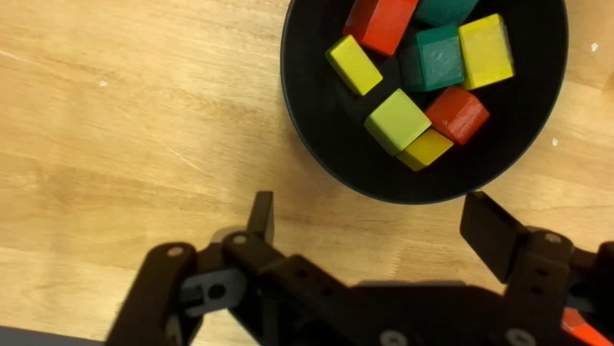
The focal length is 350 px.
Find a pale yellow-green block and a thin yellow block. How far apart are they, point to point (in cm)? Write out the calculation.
Pale yellow-green block: pixel (397, 122), depth: about 24.3 cm
Thin yellow block: pixel (354, 65), depth: about 23.3 cm
Gap in the image plane: about 4.8 cm
Depth gap = 24.3 - 23.3 = 1.0 cm
Total distance = sqrt(gap in the image plane^2 + depth gap^2) = sqrt(4.8^2 + 1.0^2) = 4.9 cm
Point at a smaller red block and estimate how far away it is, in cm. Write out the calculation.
Pixel: (456, 114)
Edges: (438, 97), (476, 131)
Size in pixels = sqrt((476 - 438)^2 + (131 - 97)^2) = 51 px
True size: about 3.5 cm
Distance from the camera = focal length * true size / size in pixels = 350 * 3.5 / 51 = 24.0 cm
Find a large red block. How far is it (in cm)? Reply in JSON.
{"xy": [383, 23], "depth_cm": 22.3}
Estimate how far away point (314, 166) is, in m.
0.281
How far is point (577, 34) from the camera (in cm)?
27.2
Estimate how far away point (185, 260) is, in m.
0.102
